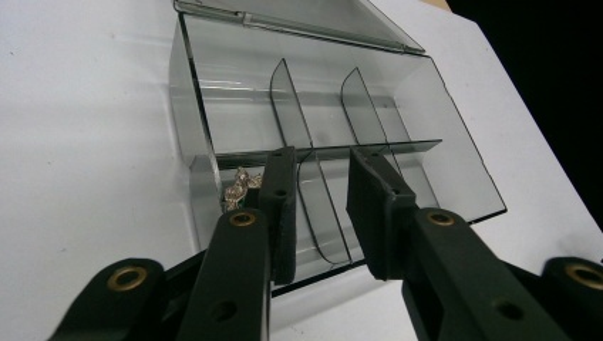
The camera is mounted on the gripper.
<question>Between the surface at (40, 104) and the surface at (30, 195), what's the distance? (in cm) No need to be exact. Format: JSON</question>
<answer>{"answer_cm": 4}</answer>
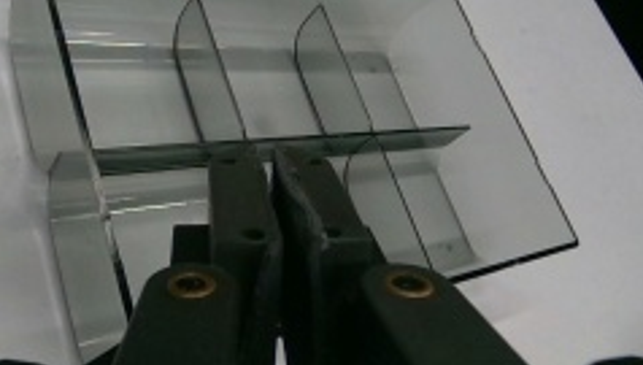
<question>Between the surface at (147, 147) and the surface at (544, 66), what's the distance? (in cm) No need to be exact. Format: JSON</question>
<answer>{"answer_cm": 30}</answer>
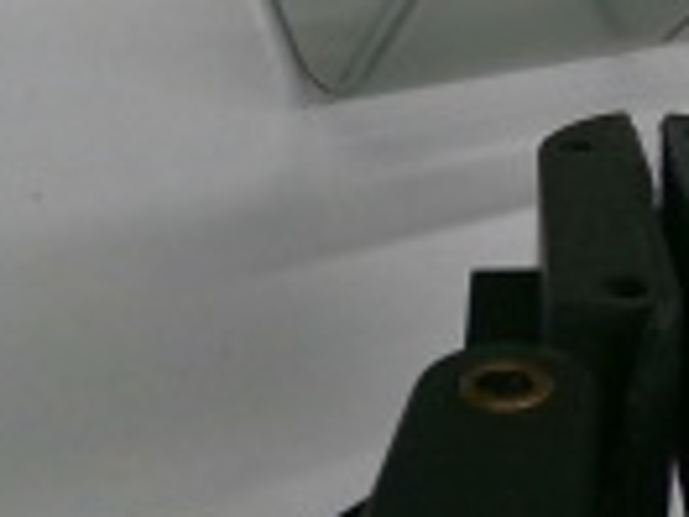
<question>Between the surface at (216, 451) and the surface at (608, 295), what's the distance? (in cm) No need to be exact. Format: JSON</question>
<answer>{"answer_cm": 9}</answer>
